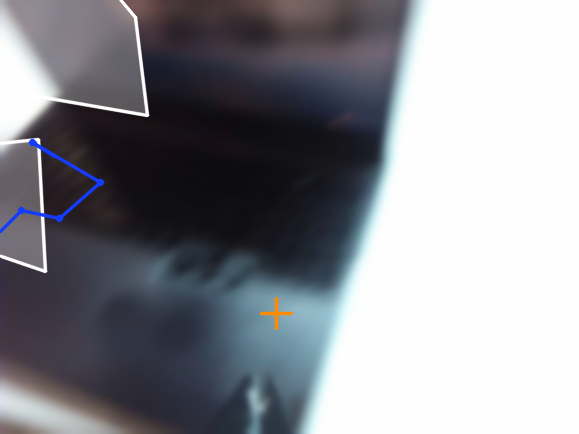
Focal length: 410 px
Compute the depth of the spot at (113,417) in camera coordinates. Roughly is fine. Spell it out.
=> twenty-six centimetres
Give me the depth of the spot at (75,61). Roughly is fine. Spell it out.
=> thirty-seven centimetres
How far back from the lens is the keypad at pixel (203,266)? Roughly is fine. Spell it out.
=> thirty centimetres
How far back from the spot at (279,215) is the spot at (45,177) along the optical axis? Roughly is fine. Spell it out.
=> five centimetres
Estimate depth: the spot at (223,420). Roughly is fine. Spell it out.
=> eight centimetres
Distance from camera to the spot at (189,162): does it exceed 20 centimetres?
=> yes
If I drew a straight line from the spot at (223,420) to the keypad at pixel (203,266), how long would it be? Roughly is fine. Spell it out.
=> twenty-three centimetres
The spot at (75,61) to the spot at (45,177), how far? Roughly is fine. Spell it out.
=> eleven centimetres
